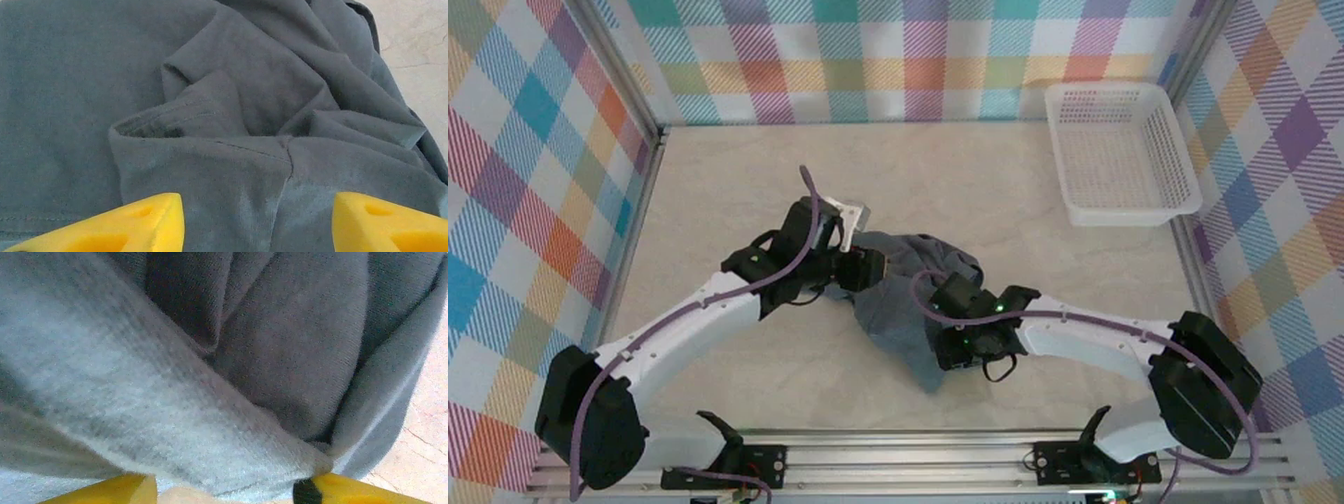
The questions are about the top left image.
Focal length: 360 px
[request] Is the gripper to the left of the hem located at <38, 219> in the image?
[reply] No.
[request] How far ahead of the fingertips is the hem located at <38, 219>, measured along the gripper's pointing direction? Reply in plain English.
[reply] Looking down the gripper's axis, the fingertips are behind the hem located at <38, 219> by 6.0 cm.
